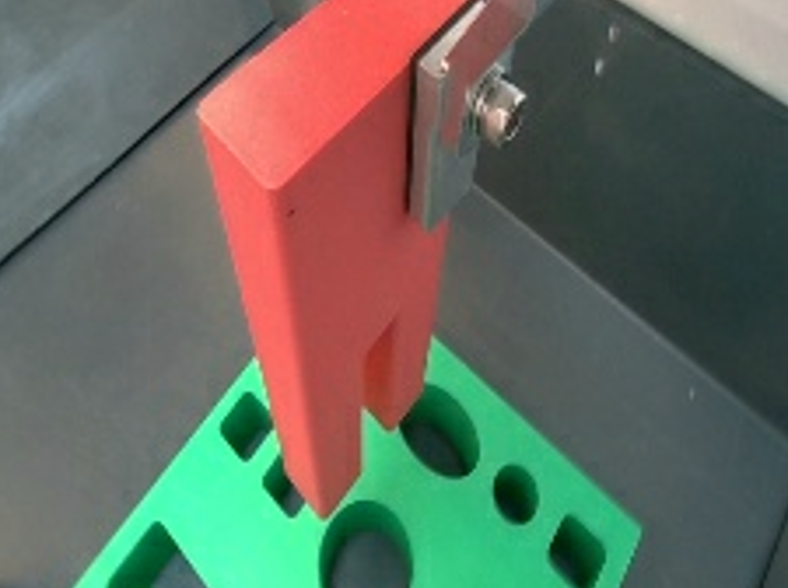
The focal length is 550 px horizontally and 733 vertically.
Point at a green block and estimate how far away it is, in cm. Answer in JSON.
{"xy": [523, 547], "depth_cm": 30.3}
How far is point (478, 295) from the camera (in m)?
0.429
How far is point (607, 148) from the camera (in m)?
0.380
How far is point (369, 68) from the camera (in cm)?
11.1
